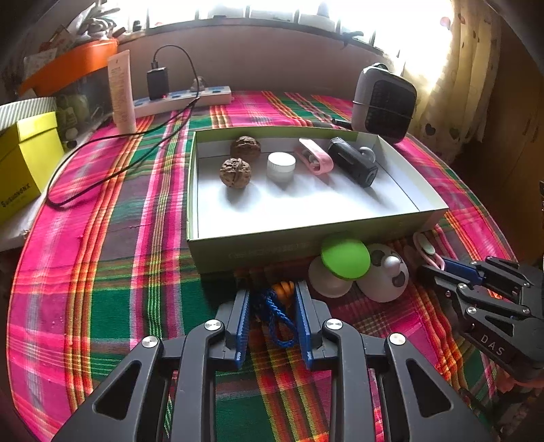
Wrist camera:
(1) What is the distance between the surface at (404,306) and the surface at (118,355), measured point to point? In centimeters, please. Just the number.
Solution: 20.5
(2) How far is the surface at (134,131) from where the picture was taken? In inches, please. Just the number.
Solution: 10.3
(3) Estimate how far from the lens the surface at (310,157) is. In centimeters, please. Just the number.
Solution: 21.6
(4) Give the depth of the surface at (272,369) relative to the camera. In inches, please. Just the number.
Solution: 4.0
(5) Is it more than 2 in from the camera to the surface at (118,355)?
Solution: yes
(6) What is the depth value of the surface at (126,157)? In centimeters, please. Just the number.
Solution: 21.5
